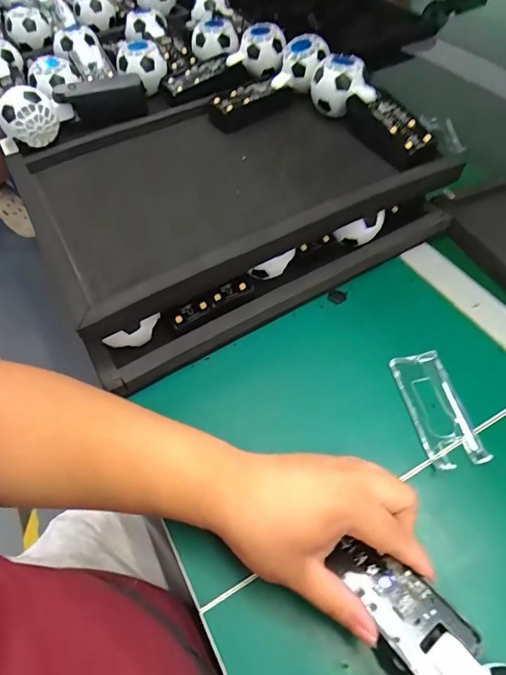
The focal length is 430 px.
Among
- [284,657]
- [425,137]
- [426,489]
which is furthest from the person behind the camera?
[425,137]

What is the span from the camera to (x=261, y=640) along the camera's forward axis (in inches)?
11.55

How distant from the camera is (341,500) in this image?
0.265m

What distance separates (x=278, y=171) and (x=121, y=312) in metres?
0.252

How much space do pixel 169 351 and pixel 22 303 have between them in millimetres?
1544

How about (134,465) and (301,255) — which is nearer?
(134,465)

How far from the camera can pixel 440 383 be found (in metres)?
0.386

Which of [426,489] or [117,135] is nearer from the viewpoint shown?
[426,489]

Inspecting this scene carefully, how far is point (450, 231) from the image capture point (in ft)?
1.642

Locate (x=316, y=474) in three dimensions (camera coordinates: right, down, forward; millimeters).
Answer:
(42, 91, 282)

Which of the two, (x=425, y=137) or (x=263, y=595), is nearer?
(x=263, y=595)

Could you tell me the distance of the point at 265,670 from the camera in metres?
0.289

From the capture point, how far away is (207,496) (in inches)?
10.90

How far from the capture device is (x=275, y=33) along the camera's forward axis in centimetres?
54.0

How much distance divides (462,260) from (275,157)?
251 mm

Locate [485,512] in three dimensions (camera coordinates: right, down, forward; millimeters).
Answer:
(183, 138, 333)

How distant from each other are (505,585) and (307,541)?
16.0cm

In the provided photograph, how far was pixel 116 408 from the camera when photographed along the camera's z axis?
319mm

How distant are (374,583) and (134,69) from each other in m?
0.620

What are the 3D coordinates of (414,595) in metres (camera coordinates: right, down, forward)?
(0.102, 0.162, 0.268)

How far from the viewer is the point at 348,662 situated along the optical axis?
280mm

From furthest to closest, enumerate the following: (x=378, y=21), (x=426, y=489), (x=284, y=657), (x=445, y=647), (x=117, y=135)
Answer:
(x=378, y=21), (x=117, y=135), (x=426, y=489), (x=284, y=657), (x=445, y=647)

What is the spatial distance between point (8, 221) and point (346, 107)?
1305mm
